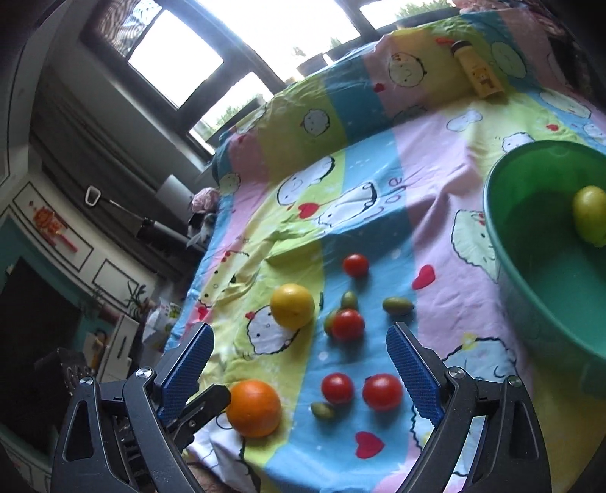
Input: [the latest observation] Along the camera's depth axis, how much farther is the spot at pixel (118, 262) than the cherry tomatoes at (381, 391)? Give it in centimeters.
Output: 175.3 cm
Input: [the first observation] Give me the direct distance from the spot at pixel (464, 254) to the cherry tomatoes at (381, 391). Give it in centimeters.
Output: 13.1 cm
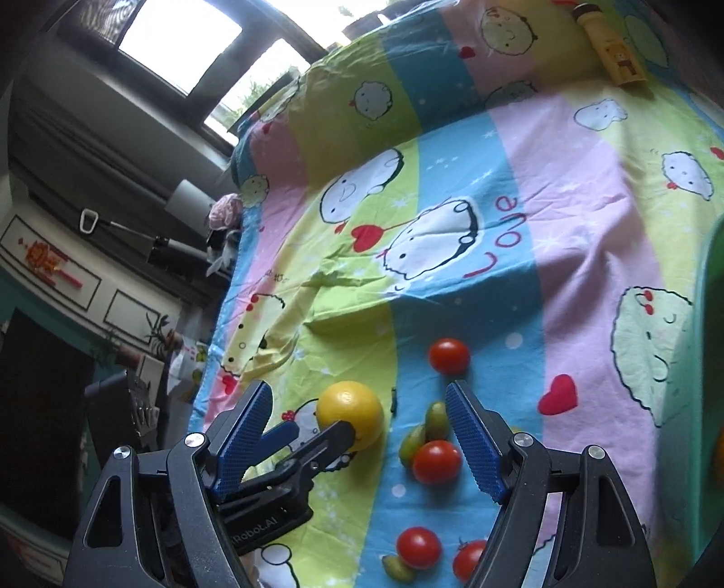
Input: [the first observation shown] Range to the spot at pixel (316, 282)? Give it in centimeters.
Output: 30.2 cm
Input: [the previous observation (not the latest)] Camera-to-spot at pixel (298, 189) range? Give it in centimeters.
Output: 50.9 cm
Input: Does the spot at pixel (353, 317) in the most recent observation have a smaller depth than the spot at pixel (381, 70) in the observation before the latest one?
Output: yes
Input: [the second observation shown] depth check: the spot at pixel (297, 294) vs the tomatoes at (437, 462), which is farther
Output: the spot at pixel (297, 294)
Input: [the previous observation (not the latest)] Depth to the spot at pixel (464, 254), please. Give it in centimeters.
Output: 16.4 cm
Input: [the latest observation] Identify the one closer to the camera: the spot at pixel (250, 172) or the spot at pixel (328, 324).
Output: the spot at pixel (328, 324)
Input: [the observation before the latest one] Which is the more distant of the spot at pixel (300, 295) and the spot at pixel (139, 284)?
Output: the spot at pixel (139, 284)
